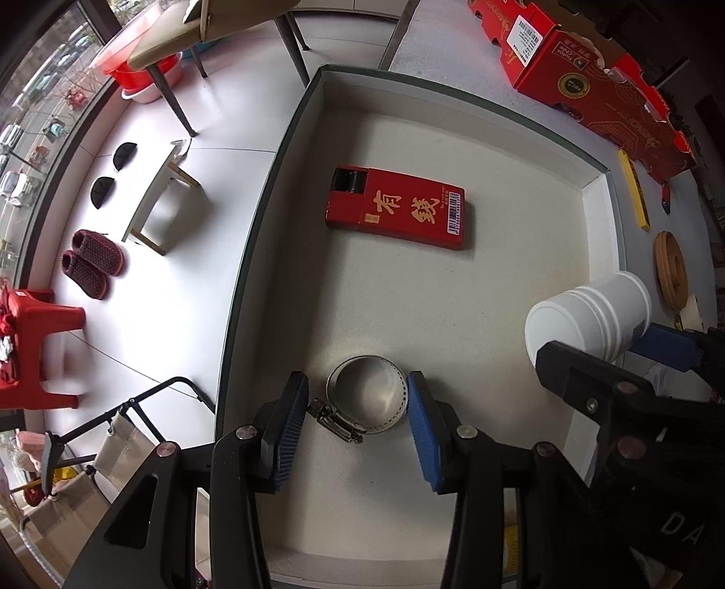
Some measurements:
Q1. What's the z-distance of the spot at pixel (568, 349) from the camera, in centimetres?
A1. Looks like 7.7 cm.

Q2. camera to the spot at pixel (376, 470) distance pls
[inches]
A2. That's 4.9 in.

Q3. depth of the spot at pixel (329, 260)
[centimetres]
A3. Around 13.3 cm.

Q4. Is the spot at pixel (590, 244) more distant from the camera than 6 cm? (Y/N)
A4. Y.

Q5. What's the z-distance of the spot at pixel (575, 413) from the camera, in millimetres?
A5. 134 mm.

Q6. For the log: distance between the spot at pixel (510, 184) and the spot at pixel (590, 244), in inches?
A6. Around 3.1 in, point to point.

